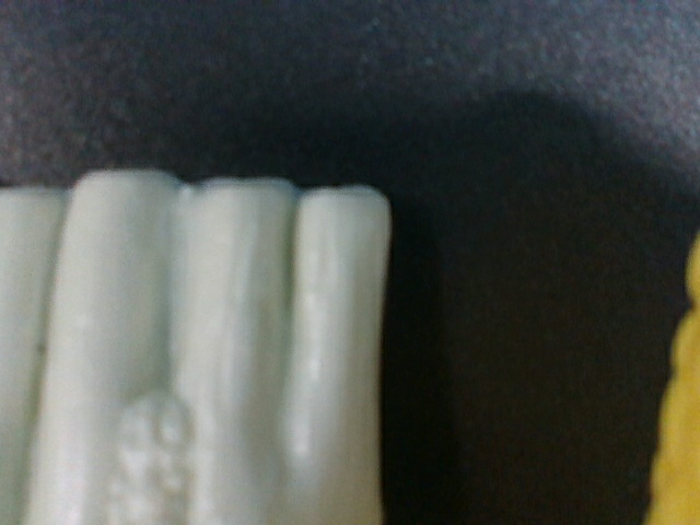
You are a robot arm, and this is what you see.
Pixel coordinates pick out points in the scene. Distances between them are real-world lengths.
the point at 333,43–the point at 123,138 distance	0.9in
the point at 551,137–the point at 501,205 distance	0.3in
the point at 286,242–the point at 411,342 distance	0.7in
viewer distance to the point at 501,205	2.7in
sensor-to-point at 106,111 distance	2.7in
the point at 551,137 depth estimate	2.7in
